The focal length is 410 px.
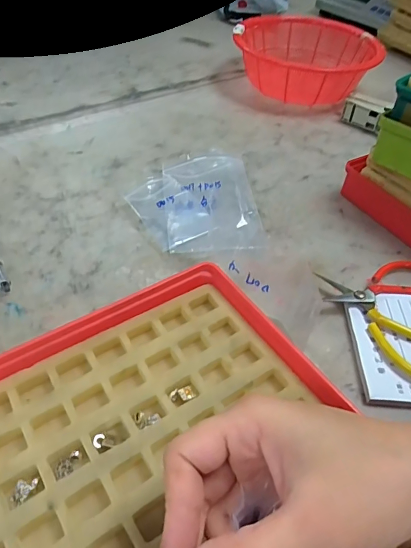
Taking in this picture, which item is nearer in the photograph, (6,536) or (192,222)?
(6,536)

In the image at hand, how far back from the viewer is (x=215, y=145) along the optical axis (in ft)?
1.631

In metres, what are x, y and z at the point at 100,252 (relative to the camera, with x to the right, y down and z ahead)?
(-0.092, -0.019, 0.363)

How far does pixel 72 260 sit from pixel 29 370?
0.121 meters

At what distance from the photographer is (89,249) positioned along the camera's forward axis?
1.197 ft

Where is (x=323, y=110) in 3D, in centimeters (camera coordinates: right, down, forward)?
(16.6, -23.1, 58.5)

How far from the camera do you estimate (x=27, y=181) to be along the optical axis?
42.8 centimetres

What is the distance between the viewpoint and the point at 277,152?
1.650 feet

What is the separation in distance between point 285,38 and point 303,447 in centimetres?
69.0

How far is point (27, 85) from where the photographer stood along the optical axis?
575mm

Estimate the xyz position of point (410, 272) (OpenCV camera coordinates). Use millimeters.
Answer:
(180, -2, 365)

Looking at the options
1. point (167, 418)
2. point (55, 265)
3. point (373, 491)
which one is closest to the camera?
point (373, 491)

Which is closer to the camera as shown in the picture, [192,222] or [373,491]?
[373,491]

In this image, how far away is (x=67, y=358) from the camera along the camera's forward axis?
0.266 m

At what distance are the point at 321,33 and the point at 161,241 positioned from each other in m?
0.511

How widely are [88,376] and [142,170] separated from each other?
0.877 feet

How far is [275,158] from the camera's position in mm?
490

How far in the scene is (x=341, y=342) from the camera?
0.315 meters

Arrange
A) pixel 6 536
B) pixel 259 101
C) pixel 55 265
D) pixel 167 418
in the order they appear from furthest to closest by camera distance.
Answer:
pixel 259 101 → pixel 55 265 → pixel 167 418 → pixel 6 536

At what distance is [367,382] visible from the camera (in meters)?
0.286

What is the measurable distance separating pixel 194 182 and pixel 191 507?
32.0 centimetres

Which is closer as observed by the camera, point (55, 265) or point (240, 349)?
point (240, 349)

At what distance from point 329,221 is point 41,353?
11.53 inches
